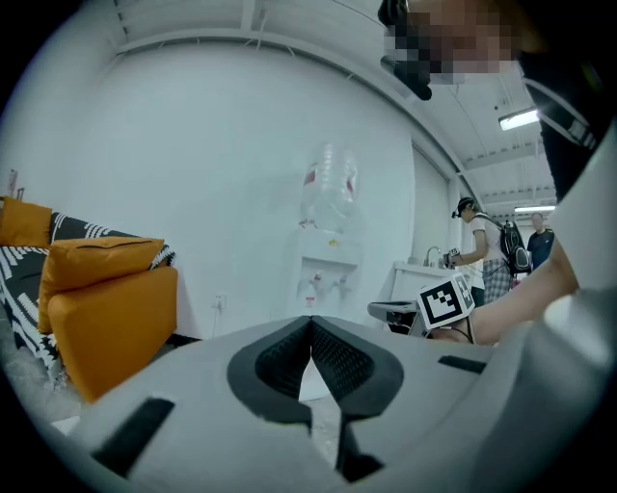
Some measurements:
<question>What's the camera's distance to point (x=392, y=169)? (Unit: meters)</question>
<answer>1.194 meters</answer>
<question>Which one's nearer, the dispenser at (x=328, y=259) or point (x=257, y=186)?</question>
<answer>The dispenser at (x=328, y=259)</answer>
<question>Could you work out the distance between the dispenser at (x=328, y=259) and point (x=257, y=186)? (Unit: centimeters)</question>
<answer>61.2 centimeters</answer>
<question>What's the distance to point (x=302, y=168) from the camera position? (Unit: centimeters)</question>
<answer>89.3 centimeters</answer>
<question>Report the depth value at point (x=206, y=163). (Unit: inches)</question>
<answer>27.3 inches</answer>
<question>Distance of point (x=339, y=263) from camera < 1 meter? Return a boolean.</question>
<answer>True</answer>
